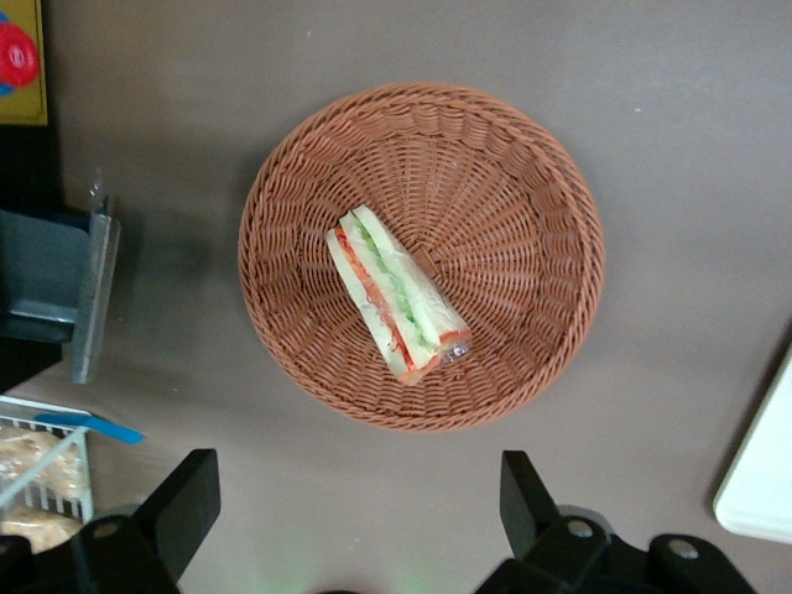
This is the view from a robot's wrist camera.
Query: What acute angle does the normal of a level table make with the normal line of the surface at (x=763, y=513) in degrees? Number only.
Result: 3
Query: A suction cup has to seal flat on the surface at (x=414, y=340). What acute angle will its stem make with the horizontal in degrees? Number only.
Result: 52
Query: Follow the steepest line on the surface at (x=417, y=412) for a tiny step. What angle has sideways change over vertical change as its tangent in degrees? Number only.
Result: 26
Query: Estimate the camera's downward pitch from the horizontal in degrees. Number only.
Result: 68
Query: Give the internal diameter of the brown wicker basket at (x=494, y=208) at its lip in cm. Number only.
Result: 27.2
